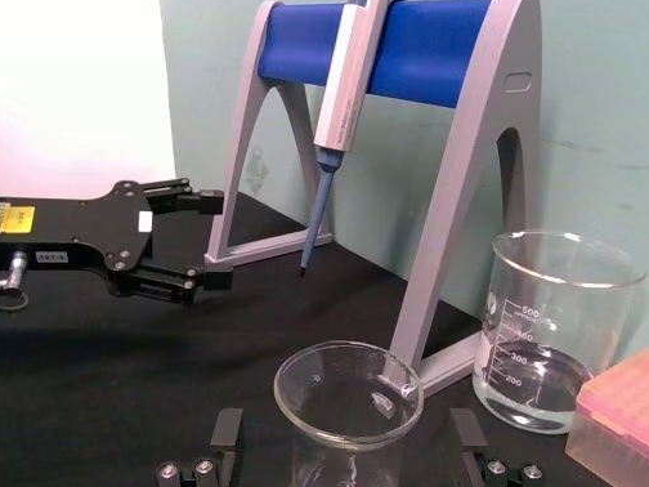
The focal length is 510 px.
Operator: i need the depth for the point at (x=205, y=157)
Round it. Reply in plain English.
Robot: The point at (x=205, y=157) has a depth from the camera of 0.95 metres.
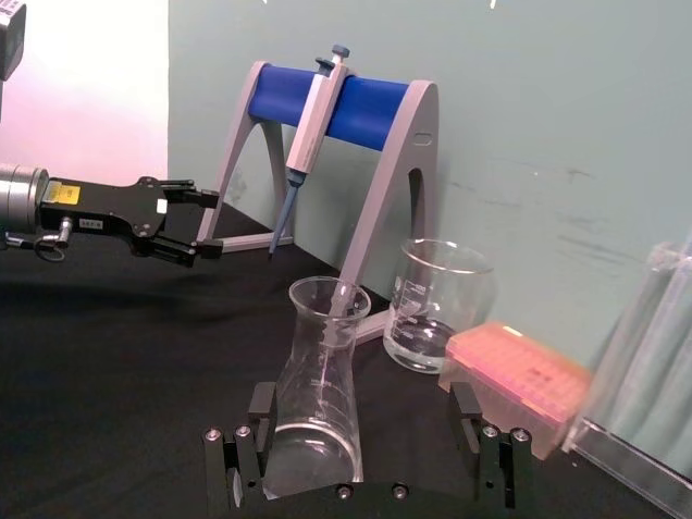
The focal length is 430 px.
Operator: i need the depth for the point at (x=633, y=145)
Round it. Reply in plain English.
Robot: The point at (x=633, y=145) has a depth from the camera of 0.36 metres.
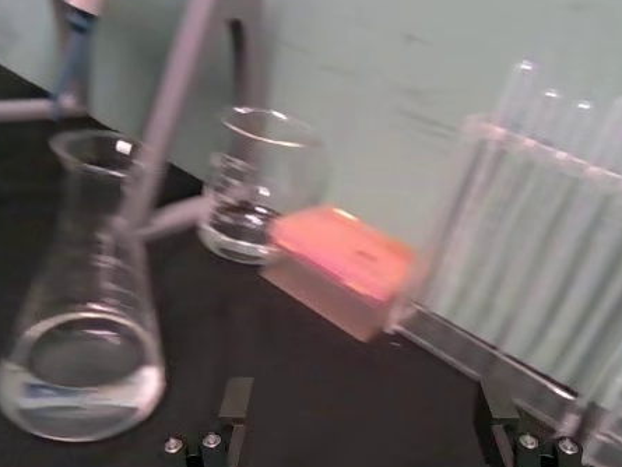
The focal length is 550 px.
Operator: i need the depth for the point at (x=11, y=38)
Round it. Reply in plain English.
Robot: The point at (x=11, y=38) has a depth from the camera of 0.78 metres.
